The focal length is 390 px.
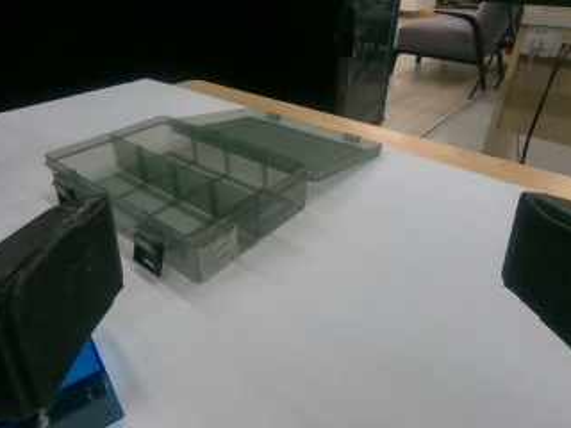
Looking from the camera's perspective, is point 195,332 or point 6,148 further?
point 6,148

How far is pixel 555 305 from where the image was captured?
73 millimetres

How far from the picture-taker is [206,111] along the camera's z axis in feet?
1.910

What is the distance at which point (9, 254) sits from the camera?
0.200 ft

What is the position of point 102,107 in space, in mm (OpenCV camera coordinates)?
(-291, -169, 612)

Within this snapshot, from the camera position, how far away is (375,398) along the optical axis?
18.8cm

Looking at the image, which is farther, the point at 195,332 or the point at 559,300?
the point at 195,332

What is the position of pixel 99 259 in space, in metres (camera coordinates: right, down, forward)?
(-0.038, 0.009, 0.077)

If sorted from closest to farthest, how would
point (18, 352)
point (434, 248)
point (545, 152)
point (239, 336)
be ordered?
point (18, 352) < point (239, 336) < point (434, 248) < point (545, 152)

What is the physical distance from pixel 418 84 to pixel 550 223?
3.456 m

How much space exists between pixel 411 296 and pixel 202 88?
24.43 inches

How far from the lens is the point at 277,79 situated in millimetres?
1437

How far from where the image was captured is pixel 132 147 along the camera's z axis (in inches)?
14.32

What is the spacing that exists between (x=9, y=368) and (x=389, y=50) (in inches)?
85.05

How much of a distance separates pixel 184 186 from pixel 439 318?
0.736 feet

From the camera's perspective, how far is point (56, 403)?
171mm

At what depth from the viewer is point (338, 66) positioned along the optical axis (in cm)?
141.1

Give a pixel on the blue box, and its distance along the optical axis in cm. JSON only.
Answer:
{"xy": [79, 393], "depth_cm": 17.6}
